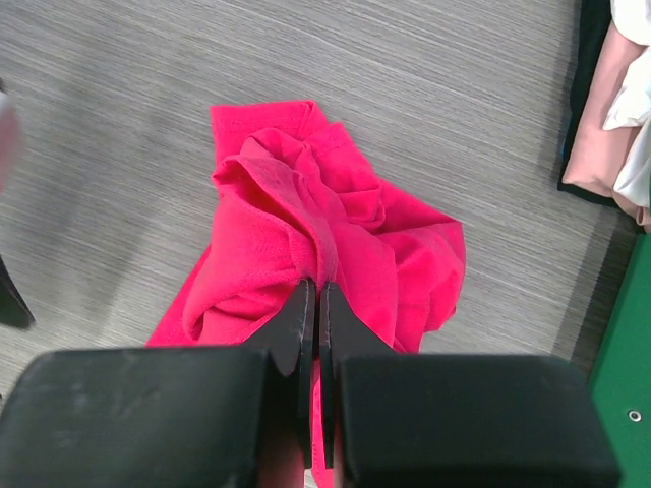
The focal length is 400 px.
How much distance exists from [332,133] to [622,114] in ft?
0.614

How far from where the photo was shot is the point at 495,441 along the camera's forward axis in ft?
0.100

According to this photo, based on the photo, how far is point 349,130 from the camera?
1.015 ft

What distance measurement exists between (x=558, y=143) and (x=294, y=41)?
0.224m

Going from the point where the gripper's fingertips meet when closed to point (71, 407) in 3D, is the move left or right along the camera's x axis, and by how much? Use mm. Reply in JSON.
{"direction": "left", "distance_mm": 18}

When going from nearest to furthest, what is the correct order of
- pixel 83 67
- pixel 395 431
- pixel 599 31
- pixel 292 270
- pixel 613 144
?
pixel 395 431 → pixel 292 270 → pixel 613 144 → pixel 599 31 → pixel 83 67

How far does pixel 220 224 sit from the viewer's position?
169 millimetres

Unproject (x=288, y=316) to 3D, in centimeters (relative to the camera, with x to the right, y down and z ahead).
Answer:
(-1.0, 1.9, 10.6)

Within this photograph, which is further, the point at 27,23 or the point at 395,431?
the point at 27,23

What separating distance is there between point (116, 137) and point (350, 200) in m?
0.190

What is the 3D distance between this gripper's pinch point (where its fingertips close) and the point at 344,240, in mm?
68

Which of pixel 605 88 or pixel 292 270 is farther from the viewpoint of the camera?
pixel 605 88

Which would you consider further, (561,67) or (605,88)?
(561,67)

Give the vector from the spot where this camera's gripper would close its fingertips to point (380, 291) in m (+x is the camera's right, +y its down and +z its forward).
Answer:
(0.031, 0.007, 0.061)

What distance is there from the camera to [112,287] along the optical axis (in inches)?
11.78

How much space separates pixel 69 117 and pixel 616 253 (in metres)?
0.439

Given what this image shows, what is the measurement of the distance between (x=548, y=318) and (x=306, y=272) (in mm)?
242

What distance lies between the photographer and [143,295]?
0.299 metres

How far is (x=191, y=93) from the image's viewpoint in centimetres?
30.9

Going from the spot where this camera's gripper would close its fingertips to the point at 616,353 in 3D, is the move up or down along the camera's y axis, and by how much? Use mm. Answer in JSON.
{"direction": "down", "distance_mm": 53}

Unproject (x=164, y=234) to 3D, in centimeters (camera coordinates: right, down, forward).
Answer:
(-12.4, -0.7, 30.2)

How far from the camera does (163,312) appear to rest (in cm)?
29.9

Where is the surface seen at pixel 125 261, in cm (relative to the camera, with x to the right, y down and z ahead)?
(-15.3, 1.4, 30.1)

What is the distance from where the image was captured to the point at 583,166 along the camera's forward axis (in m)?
0.268

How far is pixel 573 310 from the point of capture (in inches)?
11.95

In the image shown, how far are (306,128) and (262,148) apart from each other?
0.049 meters

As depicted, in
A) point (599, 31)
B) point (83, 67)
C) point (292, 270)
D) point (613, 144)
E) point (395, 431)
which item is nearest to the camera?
point (395, 431)
